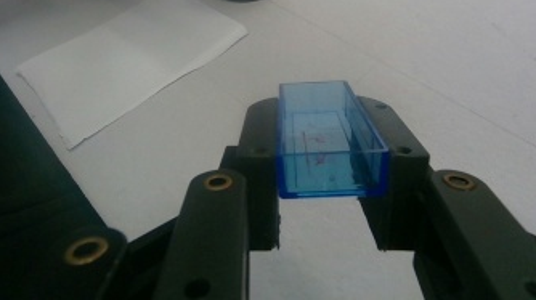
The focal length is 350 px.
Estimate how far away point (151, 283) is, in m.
0.06
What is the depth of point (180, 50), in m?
0.28
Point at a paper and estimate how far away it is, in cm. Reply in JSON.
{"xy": [100, 72], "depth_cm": 26.6}
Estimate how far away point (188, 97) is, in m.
0.24
